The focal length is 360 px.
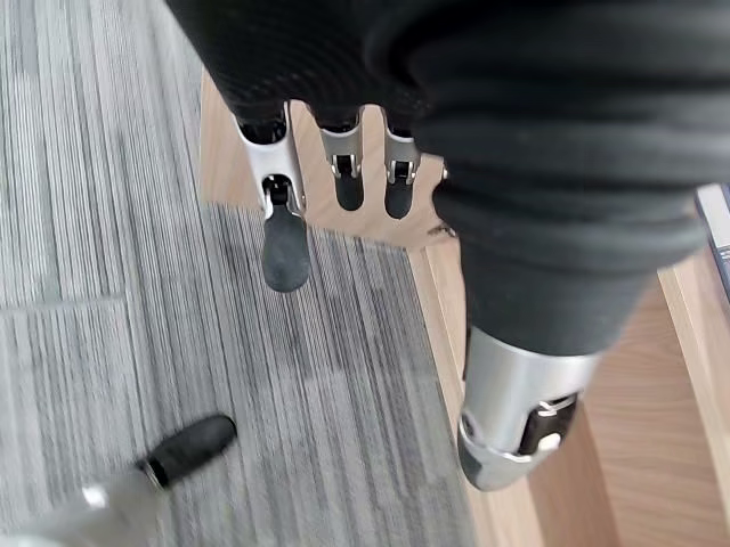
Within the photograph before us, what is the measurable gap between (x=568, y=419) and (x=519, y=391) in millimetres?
13

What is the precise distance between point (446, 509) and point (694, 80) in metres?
0.802

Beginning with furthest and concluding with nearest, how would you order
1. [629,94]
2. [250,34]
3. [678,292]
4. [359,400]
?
1. [359,400]
2. [678,292]
3. [250,34]
4. [629,94]

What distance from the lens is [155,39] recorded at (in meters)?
0.620

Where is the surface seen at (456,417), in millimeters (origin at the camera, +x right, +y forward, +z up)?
(167, 708, -246)

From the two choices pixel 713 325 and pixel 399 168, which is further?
pixel 713 325

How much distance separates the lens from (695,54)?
4.1 cm

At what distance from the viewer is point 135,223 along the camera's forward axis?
550 mm

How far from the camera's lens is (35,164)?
1.667ft

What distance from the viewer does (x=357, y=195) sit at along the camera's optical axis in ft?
0.617

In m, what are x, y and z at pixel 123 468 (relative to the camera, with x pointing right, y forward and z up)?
(-0.339, 0.489, -0.240)

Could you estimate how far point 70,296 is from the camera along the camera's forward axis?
19.59 inches

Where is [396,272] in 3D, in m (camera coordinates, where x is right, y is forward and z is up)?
(0.050, 0.751, 0.044)

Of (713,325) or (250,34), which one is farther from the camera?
(713,325)

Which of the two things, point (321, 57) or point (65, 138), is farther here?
point (65, 138)

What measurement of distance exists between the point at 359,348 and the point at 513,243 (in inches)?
24.84

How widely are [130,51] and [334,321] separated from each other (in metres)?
0.571

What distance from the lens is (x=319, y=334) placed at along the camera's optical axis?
2.131ft

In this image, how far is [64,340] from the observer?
486mm

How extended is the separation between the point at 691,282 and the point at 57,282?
78.3 cm

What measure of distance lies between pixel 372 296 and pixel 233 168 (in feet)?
1.124

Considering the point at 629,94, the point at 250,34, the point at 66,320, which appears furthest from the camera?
the point at 66,320

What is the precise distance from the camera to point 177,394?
1.750 ft
